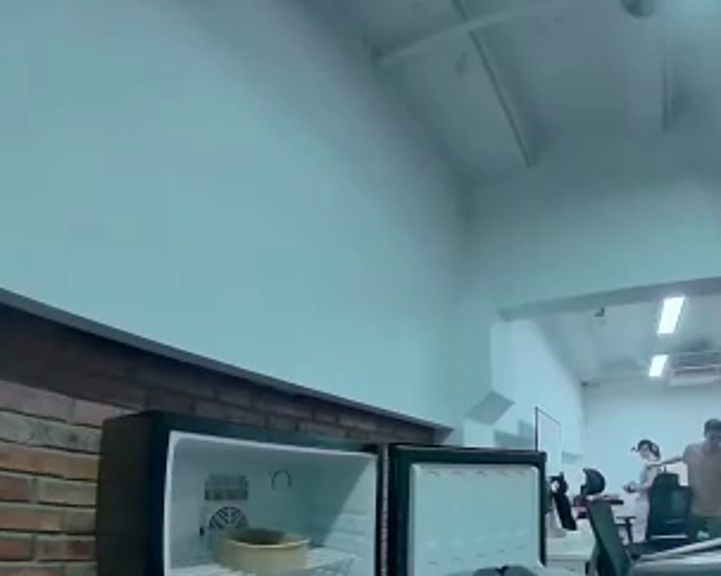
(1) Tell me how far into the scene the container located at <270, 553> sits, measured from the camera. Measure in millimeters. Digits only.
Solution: 461
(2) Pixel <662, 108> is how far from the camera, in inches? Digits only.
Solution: 68.0
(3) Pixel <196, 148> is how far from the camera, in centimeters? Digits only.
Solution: 99.5
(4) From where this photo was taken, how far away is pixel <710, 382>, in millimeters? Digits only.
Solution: 3163
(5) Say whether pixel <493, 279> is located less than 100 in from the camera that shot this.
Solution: yes
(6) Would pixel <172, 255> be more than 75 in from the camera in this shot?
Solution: no
